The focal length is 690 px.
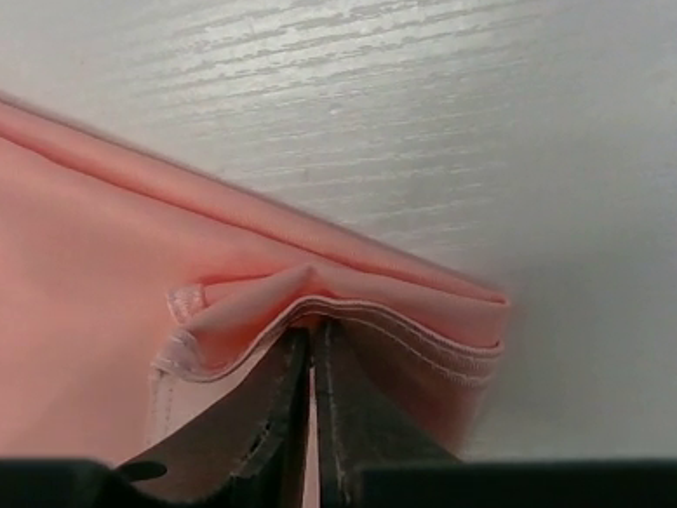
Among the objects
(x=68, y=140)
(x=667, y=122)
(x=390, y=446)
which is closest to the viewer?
(x=390, y=446)

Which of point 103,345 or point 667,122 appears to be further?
point 103,345

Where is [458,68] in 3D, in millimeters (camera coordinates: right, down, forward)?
(22, -34, 125)

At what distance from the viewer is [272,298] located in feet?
0.491

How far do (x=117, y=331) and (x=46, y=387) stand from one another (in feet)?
0.117

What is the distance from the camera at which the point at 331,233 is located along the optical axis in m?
0.144

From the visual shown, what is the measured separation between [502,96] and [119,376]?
12.0 cm

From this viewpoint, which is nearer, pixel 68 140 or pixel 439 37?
pixel 439 37

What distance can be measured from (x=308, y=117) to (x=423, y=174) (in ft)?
0.085

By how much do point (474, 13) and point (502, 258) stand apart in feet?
0.150

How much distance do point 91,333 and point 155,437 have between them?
0.033m

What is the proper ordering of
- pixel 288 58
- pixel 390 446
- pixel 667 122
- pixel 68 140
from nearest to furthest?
pixel 390 446 → pixel 667 122 → pixel 288 58 → pixel 68 140

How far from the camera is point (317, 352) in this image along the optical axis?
131mm

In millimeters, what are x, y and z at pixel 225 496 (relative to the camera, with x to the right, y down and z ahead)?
(-11, 24, 67)

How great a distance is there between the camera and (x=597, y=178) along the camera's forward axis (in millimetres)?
122

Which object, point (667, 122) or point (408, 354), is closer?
point (667, 122)

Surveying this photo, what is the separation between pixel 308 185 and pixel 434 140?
1.12 inches

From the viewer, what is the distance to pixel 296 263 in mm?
146

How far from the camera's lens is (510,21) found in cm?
11.9

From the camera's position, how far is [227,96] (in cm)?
14.4

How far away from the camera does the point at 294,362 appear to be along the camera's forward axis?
0.123m

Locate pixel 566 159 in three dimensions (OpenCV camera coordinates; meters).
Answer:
(0.041, -0.017, 0.123)

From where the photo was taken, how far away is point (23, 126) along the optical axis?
0.164 m
